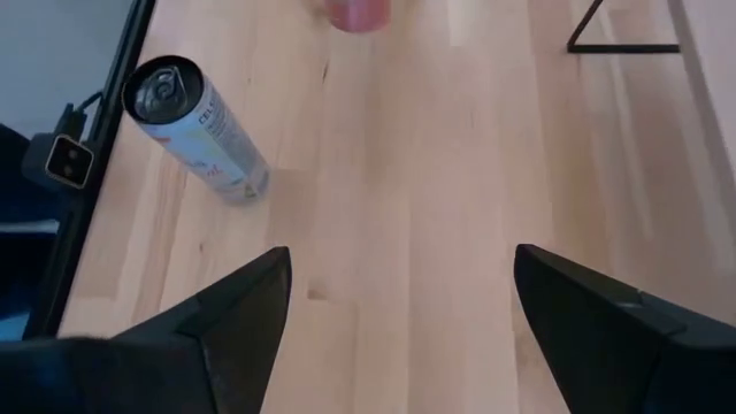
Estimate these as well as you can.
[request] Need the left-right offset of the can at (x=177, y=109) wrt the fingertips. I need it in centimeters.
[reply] 13.2 left
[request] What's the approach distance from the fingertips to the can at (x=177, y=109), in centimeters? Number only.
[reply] 15.0
